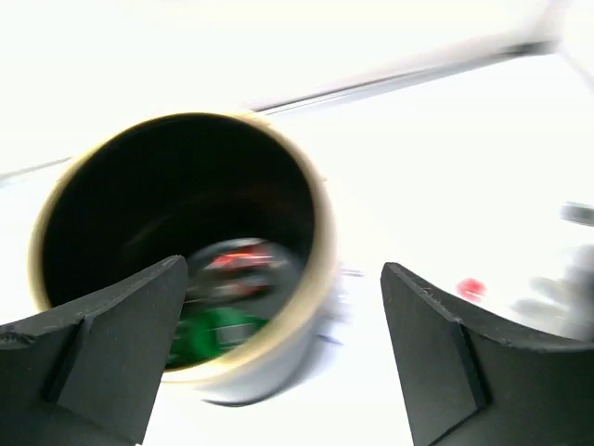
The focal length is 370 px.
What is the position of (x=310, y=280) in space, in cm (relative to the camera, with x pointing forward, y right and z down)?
(24.8, 0.9, 3.6)

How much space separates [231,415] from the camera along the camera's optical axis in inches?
17.10

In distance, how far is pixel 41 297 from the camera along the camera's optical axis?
0.24 m

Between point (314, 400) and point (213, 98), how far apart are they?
49.6 cm

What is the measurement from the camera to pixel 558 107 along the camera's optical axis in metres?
0.68

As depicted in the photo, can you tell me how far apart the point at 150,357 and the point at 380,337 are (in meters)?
0.41

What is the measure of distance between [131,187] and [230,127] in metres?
0.11

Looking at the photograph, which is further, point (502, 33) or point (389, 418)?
point (502, 33)

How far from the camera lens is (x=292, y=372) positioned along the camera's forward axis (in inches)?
17.91

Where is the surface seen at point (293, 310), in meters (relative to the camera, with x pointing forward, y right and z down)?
(0.238, -0.002, 0.055)

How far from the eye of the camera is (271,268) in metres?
0.47

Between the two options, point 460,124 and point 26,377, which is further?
point 460,124

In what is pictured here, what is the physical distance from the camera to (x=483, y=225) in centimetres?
55.6

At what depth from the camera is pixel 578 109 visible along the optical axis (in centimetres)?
67.2

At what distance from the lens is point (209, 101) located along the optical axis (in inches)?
24.74

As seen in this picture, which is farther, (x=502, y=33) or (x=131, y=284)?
(x=502, y=33)

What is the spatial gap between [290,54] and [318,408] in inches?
20.75

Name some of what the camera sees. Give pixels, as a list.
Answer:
- green bottle (217,331)
